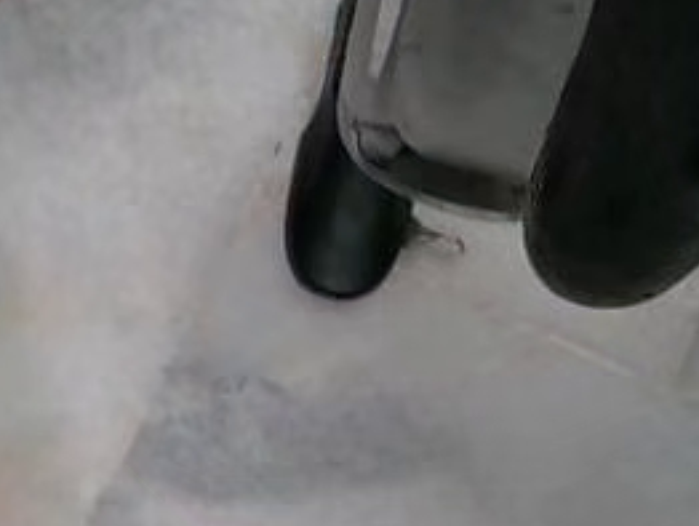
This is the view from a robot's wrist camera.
> How far apart are the point at <670, 468> and the point at <692, 233> in real space, point to point?
About 56.4 centimeters.
> How far apart are the point at <134, 148> and the point at <606, 452> in real space, point to point?
About 31.8 centimeters.
> How far apart are the point at <97, 308> and the point at <126, 313> in real space, point to point?
About 1.7 centimeters.
> The point at <236, 383> is how far from the camera?
About 60.3 centimeters.
> Depth to the point at <134, 148>, please.
About 60.5 centimeters.
> depth of the point at <670, 468>
About 62.1 centimeters.
